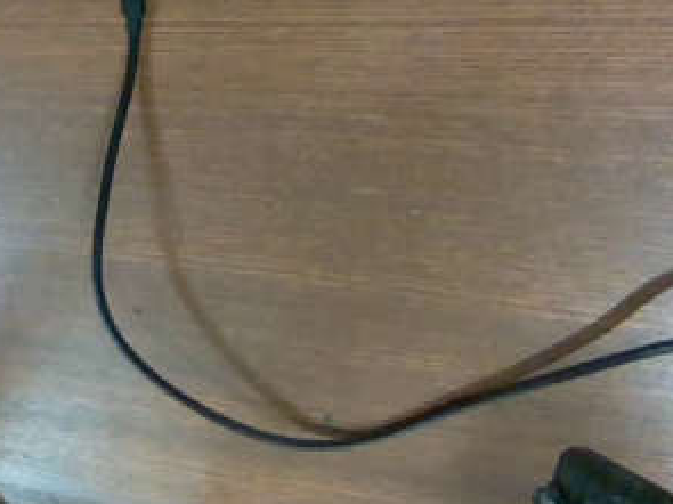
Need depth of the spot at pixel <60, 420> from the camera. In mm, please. 356 millimetres
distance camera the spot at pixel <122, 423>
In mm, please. 348 millimetres
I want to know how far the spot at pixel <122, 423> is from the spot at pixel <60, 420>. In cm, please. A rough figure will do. 3 centimetres
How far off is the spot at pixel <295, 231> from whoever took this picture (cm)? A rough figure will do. 31 centimetres
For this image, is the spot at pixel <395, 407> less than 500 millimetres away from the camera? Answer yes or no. yes
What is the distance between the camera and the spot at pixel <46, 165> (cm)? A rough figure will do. 32 centimetres
